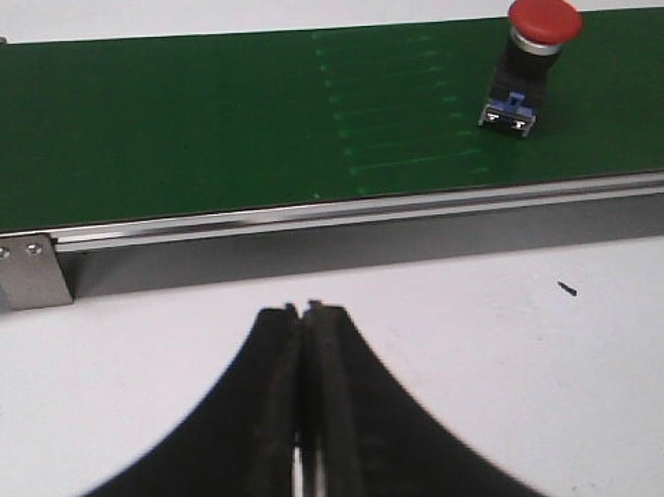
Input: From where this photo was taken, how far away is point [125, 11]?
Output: 0.536 m
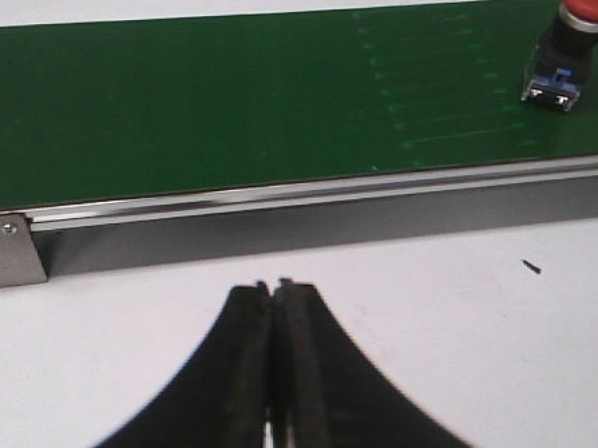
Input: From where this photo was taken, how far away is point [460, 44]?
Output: 0.442 m
